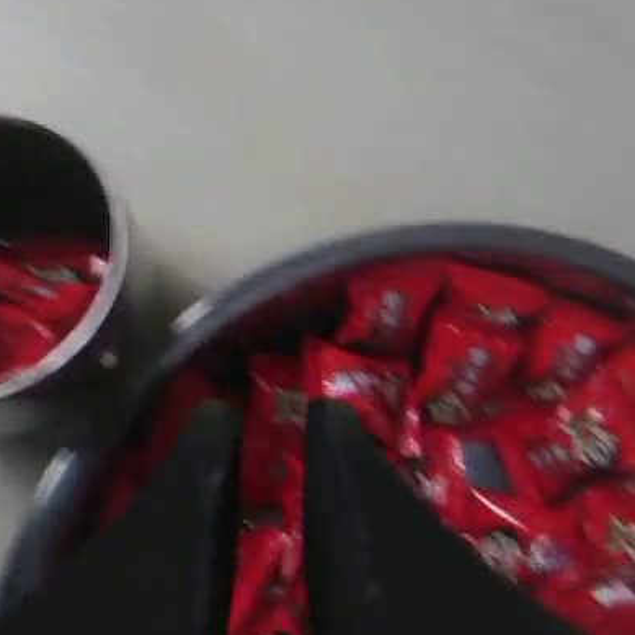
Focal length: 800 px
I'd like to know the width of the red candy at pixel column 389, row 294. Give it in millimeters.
approx. 22 mm
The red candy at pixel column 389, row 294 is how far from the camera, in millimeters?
approx. 223 mm
